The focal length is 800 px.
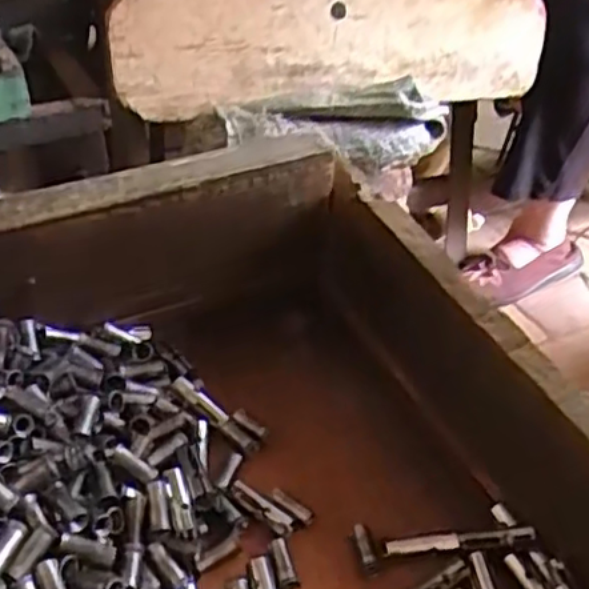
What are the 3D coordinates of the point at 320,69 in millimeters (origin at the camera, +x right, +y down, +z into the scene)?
(32, -284, 1018)

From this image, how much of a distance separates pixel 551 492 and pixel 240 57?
0.730 m

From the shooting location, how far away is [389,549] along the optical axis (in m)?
0.389

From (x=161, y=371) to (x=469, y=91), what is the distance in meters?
0.783

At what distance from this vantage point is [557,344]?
1.276 metres

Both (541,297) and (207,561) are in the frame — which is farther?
(541,297)

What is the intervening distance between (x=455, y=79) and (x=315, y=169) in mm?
648

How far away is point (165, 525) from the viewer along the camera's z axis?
0.365m

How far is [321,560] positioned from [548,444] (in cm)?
12.6

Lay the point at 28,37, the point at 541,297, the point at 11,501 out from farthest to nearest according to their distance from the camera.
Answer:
the point at 541,297 → the point at 28,37 → the point at 11,501

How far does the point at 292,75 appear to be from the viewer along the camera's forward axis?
3.311 feet

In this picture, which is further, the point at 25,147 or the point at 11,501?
the point at 25,147

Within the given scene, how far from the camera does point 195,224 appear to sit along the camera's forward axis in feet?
1.523

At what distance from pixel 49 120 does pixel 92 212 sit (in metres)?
0.551

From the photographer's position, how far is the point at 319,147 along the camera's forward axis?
1.555 feet

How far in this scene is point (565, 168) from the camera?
1244 millimetres

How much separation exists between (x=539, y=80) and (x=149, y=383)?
2.864 feet

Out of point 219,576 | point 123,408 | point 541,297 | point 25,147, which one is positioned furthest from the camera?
point 541,297

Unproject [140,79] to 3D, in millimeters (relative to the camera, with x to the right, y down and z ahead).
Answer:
(-184, -257, 954)

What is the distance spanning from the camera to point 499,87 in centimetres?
110.0

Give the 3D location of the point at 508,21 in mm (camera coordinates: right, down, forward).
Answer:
(275, -350, 1046)

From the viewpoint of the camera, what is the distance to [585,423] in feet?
1.153

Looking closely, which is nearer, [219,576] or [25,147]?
[219,576]
